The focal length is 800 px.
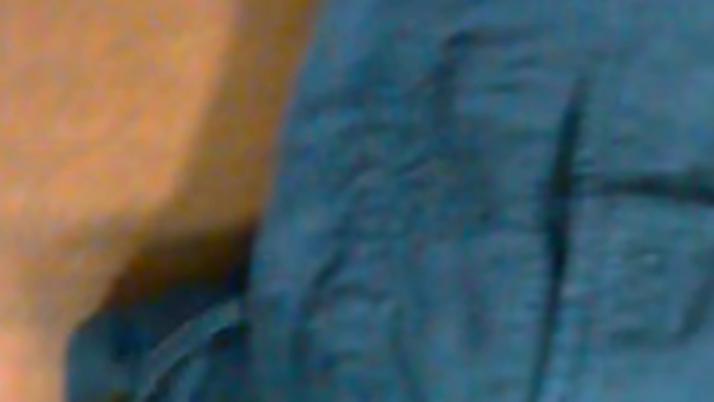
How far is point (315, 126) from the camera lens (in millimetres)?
246

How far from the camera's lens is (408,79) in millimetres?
253

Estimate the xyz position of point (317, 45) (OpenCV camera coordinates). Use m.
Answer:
(-0.011, -0.048, 0.245)

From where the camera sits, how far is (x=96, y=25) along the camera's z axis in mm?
248

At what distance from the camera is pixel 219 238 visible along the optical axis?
0.263 m

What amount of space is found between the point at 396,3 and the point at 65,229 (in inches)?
4.78

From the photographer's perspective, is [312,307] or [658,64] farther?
[658,64]

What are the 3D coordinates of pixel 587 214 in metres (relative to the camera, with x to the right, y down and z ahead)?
(0.077, 0.005, 0.260)

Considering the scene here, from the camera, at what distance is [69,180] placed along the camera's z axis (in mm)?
252

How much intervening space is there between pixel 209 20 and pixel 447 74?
0.251 feet

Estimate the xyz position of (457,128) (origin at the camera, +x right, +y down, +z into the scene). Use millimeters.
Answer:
(33, -23, 255)

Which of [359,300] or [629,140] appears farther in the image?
[629,140]

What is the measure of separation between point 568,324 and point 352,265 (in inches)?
2.87

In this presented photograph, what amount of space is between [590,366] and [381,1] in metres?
0.137

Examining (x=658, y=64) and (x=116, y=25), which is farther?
(x=658, y=64)

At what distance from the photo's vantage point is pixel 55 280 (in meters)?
0.254

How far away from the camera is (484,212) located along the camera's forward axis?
25.4 cm

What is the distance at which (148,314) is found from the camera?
253 millimetres

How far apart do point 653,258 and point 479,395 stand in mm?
77

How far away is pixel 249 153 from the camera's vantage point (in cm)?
26.2

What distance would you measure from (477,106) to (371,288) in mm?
67
